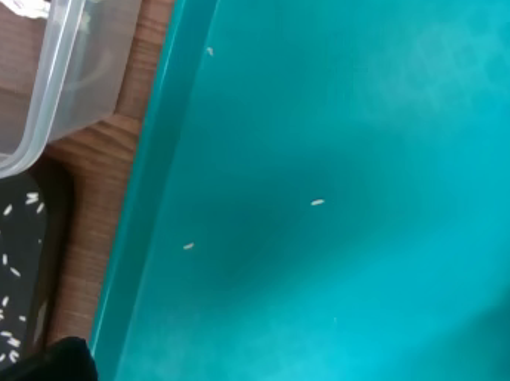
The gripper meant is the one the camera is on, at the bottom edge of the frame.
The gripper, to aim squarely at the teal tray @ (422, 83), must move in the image up.
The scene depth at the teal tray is 9.8in.
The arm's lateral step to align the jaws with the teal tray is 2.0in right.
